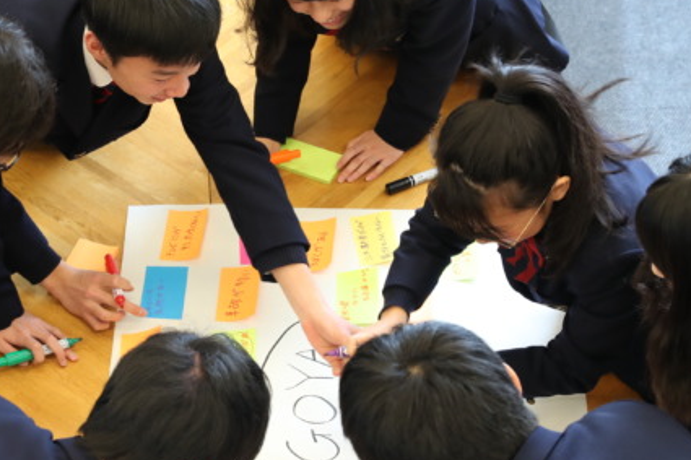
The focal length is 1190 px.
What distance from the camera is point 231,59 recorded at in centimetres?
223

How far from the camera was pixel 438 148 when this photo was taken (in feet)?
5.32

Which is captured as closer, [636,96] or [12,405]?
[12,405]

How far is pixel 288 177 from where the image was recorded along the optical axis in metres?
2.05

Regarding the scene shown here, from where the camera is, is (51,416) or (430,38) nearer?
(51,416)

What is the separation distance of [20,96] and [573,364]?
831 mm

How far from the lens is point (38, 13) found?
172cm

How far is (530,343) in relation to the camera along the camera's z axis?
1.80 m

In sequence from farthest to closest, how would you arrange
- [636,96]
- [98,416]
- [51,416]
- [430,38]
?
[636,96], [430,38], [51,416], [98,416]

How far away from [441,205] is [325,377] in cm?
32

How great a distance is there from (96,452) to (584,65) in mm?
2121

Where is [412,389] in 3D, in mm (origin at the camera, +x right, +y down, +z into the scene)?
(74, 178, 1339)

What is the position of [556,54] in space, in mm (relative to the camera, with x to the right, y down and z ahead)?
(384, -320, 2247)

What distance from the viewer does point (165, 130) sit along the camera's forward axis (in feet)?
6.90

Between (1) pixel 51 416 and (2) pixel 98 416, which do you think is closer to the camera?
(2) pixel 98 416

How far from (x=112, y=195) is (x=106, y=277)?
0.22 metres

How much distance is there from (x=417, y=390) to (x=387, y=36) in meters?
0.82

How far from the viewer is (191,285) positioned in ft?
6.14

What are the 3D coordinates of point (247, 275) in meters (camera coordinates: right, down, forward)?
(-0.15, 0.07, 1.89)

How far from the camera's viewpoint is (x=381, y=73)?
7.35 feet

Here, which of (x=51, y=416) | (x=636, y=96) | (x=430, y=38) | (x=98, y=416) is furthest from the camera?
(x=636, y=96)

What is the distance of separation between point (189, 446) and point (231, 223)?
700mm

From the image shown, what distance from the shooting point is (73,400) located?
5.59ft
